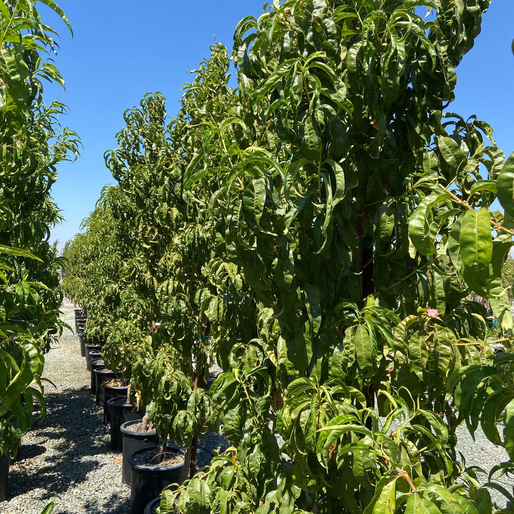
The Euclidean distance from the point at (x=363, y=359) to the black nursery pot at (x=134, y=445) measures 294 centimetres.
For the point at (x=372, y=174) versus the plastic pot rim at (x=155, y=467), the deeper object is the plastic pot rim at (x=155, y=467).
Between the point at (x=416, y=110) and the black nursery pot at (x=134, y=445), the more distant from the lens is the black nursery pot at (x=134, y=445).
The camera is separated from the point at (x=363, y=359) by 224 centimetres.
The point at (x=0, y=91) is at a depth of 231 centimetres.
